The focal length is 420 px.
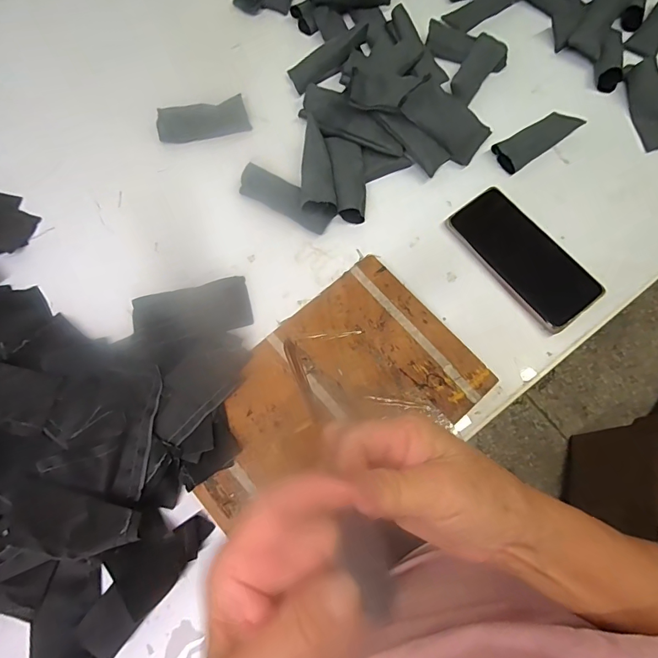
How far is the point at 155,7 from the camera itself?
55.7cm

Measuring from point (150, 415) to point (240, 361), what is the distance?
3.55 inches

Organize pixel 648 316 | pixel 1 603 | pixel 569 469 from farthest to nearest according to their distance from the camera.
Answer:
pixel 648 316
pixel 569 469
pixel 1 603

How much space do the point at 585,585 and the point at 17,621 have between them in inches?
16.31

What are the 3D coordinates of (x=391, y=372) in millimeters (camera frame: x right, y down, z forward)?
(59, 41, 397)

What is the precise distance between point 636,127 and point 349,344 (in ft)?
1.47

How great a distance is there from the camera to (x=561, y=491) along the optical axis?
3.573 ft

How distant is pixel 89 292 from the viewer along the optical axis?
1.413 feet

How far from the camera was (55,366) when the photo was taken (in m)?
0.39

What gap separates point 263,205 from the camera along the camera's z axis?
1.510 feet

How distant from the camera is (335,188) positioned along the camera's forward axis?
0.44 meters

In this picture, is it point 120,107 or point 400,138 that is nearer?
point 400,138

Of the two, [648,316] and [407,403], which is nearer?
[407,403]

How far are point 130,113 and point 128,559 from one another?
0.49 m

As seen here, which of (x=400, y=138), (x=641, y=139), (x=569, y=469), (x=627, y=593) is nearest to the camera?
(x=627, y=593)

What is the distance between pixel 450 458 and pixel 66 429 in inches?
12.96

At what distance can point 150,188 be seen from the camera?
0.47 m

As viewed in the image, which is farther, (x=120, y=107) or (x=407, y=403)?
(x=120, y=107)

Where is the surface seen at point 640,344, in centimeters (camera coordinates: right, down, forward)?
(91.0, 4.4, 123.1)

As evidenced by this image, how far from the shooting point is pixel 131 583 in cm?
33.0

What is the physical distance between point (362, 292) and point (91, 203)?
1.045 ft

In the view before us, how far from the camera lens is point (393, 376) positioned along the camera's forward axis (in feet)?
1.30

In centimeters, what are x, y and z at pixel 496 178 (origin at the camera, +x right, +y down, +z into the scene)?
(19.3, -17.3, 48.3)
